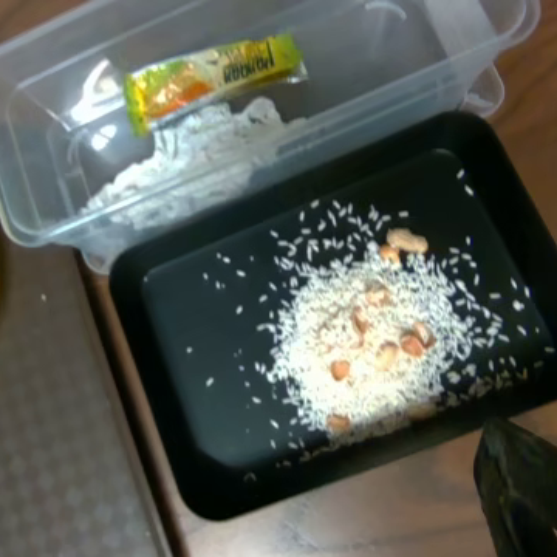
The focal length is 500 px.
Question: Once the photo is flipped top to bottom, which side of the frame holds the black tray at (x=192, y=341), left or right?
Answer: Left

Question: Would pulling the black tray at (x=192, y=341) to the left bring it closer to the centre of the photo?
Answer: No

